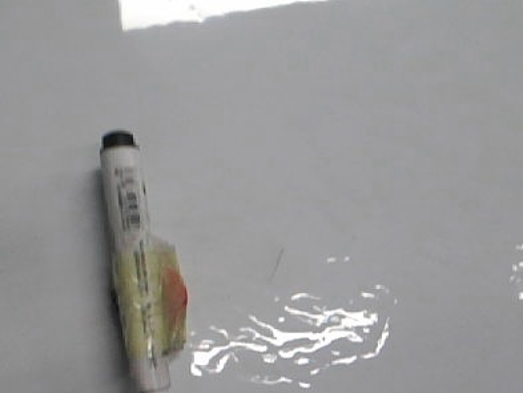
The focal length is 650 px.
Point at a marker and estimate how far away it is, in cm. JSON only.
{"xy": [145, 269], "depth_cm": 24.4}
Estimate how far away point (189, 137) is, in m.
0.281
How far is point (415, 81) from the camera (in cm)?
29.8
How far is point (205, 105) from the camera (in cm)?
28.2
